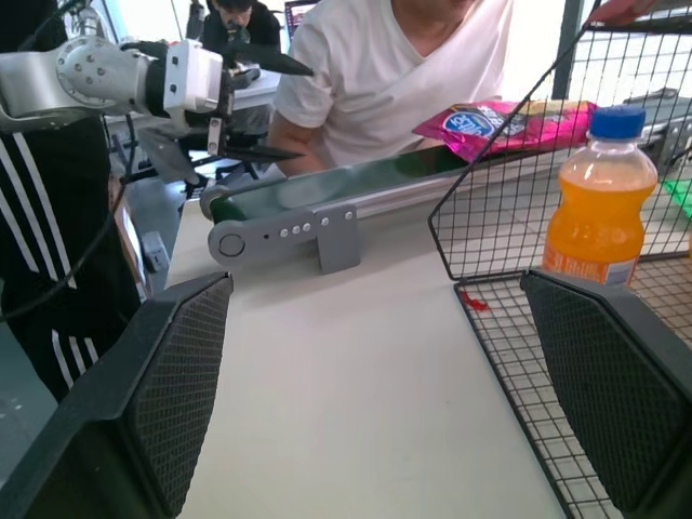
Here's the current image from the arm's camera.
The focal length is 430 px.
How far is the surface at 29,116 away from the white shirt seen at 406,61, in centimetres? Number only.
62
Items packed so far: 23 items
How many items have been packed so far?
23 items
Looking at this photo, what's the depth of the surface at 503,81, in centimetres? Number only.
87
Looking at this photo, what's the depth of the white shirt seen at 406,61, in centimetres? Number only.
78
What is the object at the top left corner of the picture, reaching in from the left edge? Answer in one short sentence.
It is a silver and black robot arm with a gripper on its end.
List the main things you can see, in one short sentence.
I can see a conveyor belt, a black wire basket, a bottle of orange drink, a pink packet, a robot arm, black gripper fingers and some people.
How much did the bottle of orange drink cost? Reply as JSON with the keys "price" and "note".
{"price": null, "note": "The price can't be told from the photo."}
camera to the surface at 29,116 distance pls
Measure in centimetres. Number only.
36
